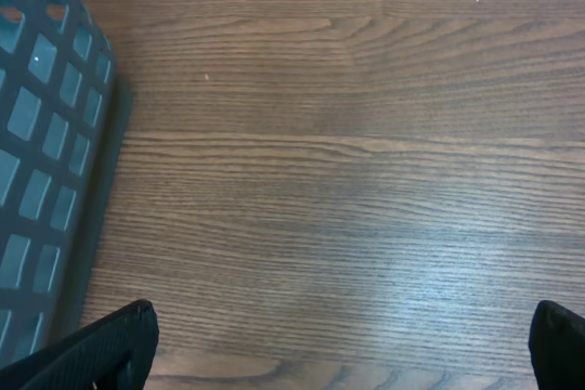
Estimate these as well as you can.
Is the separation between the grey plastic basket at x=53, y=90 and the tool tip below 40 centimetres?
Yes.
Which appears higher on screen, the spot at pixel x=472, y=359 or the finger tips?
The finger tips.
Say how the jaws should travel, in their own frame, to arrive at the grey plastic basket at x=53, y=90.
Left 16.2 centimetres; up 3.9 centimetres; forward 13.4 centimetres.
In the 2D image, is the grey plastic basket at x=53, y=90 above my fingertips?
Yes.
